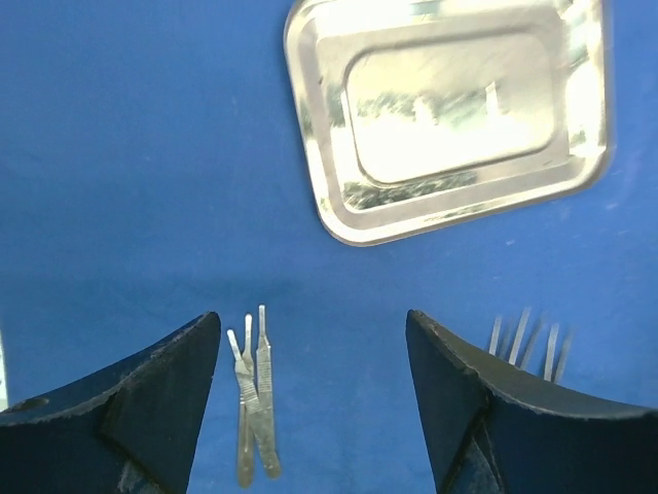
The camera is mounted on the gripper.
Operator: How far into the scene is the spot at x=41, y=212, counting from the camera, in meters? Digits only.
Robot: 0.232
Operator: Estimate the real-world distance between the spot at x=315, y=445 and the spot at x=643, y=283. Measure in meters. Digits only.
Robot: 0.322
Operator: I want to know how far the spot at x=186, y=182 is from the camera. Measure in meters. Digits only.
Robot: 0.249
Operator: How far does the spot at x=313, y=444 sit from the spot at x=186, y=182, in meters? Digits only.
Robot: 0.212
Operator: distance camera the spot at x=607, y=296
Measure in meters. Digits only.
Robot: 0.348
Operator: I want to know how far the spot at x=368, y=461 is from the camera. Measure in meters. Digits only.
Robot: 0.319
